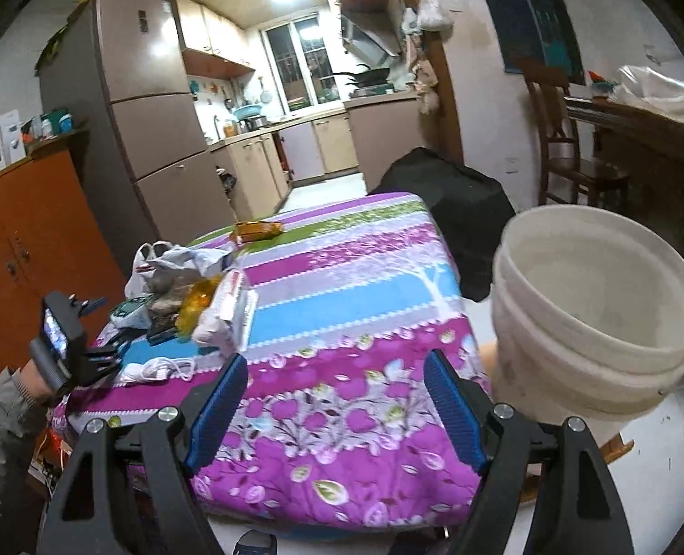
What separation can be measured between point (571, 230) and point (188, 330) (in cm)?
50.9

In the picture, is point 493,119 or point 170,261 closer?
point 170,261

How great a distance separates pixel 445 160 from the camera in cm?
135.3

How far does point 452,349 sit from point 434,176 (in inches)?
49.38

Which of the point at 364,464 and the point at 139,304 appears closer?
the point at 364,464

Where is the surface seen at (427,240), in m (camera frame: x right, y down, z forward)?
(0.122, -0.053, 0.384)

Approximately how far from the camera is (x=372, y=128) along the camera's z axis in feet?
5.004

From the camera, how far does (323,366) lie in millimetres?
243

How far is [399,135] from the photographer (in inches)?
60.77

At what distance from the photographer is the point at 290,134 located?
2.854 m

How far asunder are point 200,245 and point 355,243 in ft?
1.412

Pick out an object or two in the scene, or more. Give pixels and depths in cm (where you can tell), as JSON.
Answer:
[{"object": "white bucket", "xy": [594, 331]}, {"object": "floral table cover", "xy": [357, 303], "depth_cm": 30.6}]

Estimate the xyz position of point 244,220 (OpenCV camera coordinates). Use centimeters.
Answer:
(-69.7, -41.5, 188.8)

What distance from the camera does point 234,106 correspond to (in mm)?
2809

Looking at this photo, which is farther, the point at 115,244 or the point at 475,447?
the point at 115,244

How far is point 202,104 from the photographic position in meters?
2.172

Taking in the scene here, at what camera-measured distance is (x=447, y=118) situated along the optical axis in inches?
50.24

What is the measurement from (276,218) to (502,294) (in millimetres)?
525
